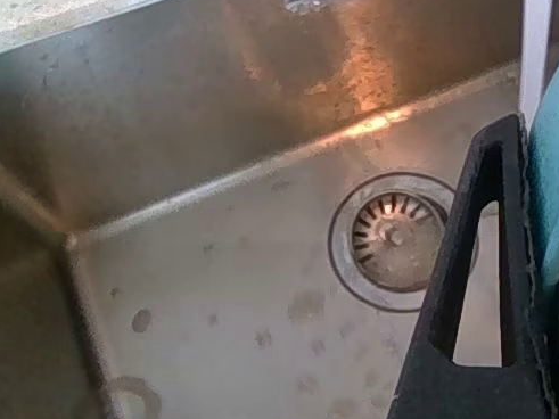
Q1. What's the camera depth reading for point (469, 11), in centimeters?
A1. Around 53.4 cm.

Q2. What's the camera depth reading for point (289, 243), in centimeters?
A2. Around 59.5 cm.

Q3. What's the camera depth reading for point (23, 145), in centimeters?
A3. Around 49.3 cm.

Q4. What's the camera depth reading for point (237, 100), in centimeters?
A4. Around 52.9 cm.

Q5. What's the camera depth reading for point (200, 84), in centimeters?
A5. Around 50.4 cm.

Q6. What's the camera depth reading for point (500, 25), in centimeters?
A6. Around 55.7 cm.

